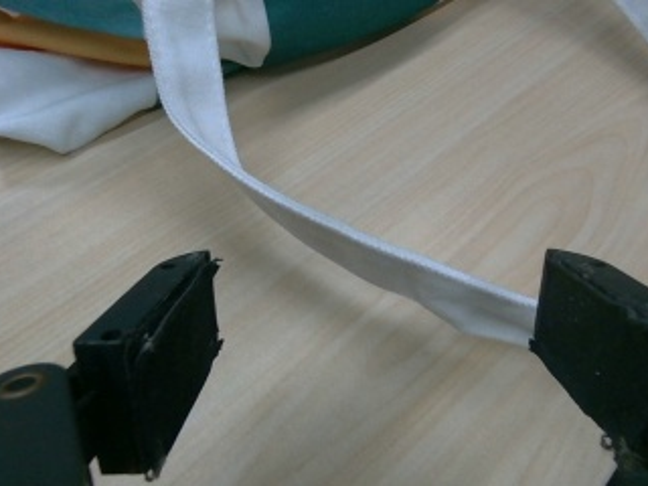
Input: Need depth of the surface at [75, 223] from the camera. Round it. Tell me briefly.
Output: Looks like 7 inches.
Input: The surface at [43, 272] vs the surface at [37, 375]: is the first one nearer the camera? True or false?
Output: False
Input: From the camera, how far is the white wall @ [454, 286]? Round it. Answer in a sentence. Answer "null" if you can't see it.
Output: null
